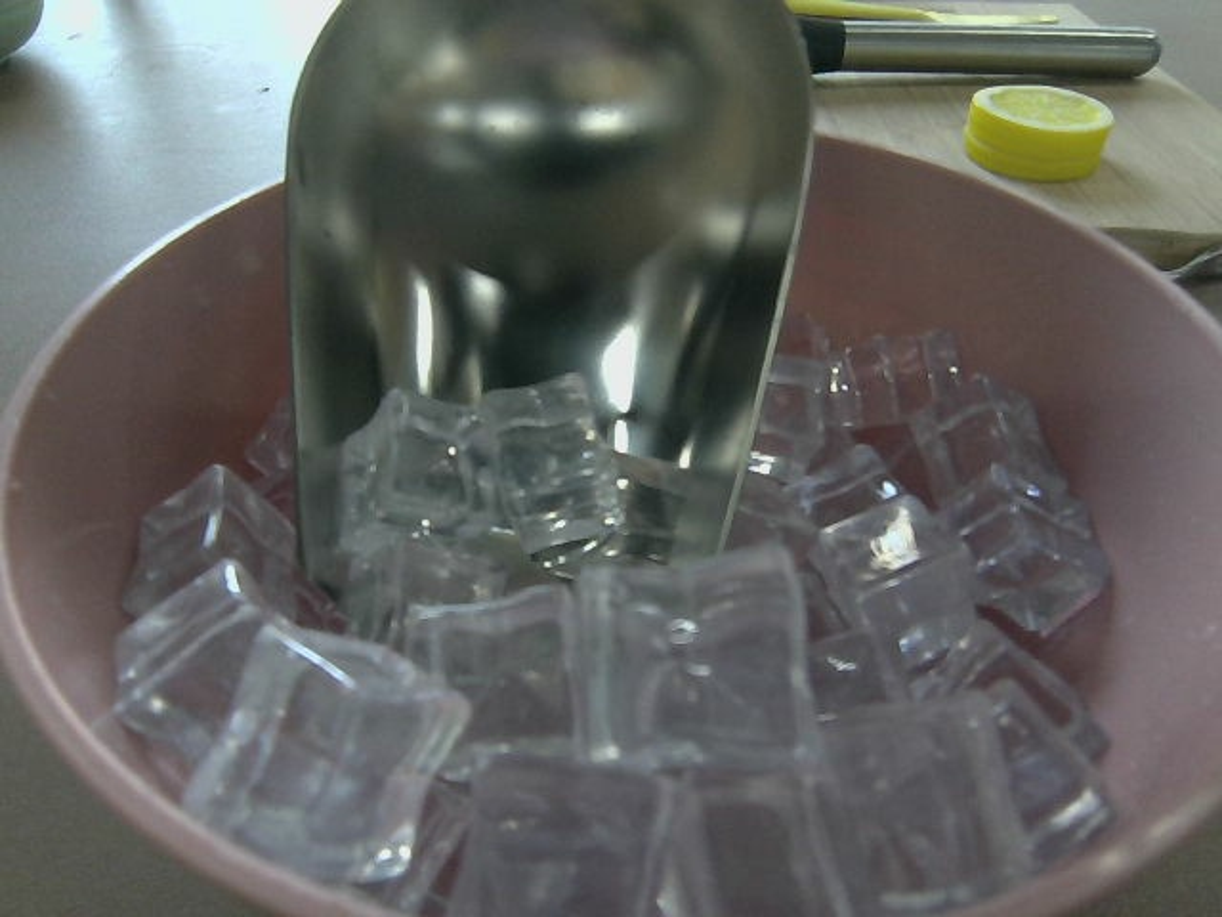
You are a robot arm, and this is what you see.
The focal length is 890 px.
The estimated depth of the ice cubes from the camera is 0.125 meters.
A grasp on the ice cubes requires a jaw opening of about 0.033 meters.
